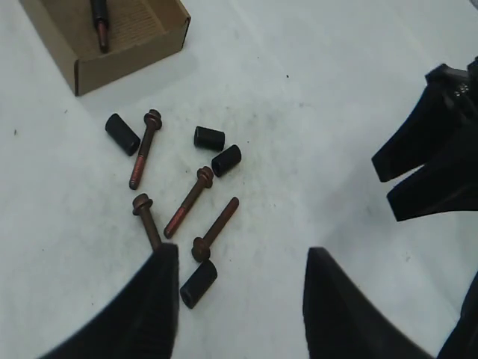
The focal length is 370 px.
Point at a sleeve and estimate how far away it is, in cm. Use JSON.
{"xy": [198, 283], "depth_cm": 27.9}
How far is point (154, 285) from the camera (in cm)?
10.1
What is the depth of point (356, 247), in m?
0.357
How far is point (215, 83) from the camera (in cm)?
38.4
